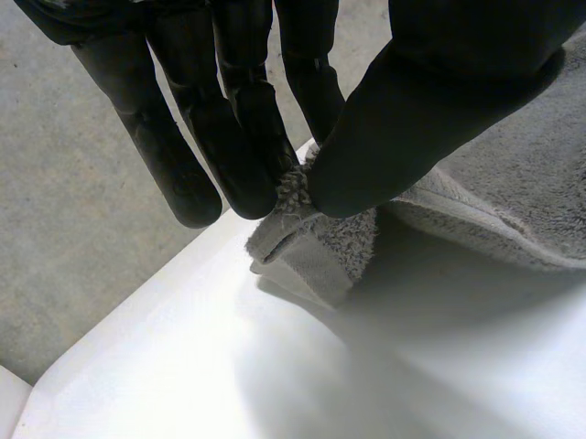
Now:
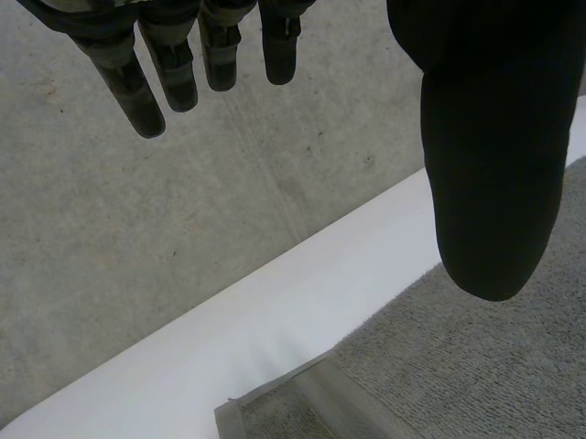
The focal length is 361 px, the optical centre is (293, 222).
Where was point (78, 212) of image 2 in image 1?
[60, 167]
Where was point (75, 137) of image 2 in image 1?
[37, 91]
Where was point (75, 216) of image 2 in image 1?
[58, 171]
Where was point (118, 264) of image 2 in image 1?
[111, 211]
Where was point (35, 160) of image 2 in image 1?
[2, 120]
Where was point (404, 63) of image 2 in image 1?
out of view
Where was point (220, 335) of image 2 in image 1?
[222, 250]
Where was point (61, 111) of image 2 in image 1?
[15, 65]
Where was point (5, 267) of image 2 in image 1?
[2, 230]
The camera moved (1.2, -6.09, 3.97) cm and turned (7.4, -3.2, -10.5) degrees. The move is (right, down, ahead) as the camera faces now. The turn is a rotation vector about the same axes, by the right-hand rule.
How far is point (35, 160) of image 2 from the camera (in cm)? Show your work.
Match in image 1: (2, 120)
Lens distortion: small
Without the rotation = (2, 120) rotated by (-7.4, 3.2, 10.5) degrees = (60, 126)
Disparity in y = 126 − 160 = -34 px
Pixels from centre = 126 − 222 = -96 px
Depth = (focal length × move down − pixels from centre × move ahead) ÷ disparity = (361 × (-6.09) − (-96) × 3.97) ÷ (-34) = (-2198.49 − (-381.12)) ÷ (-34) = -1817.37 ÷ (-34) = 53.5 cm
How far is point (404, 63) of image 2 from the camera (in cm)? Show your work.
Match in image 1: out of view, so can't triangulate
Estimated depth ≈ 76.3 cm
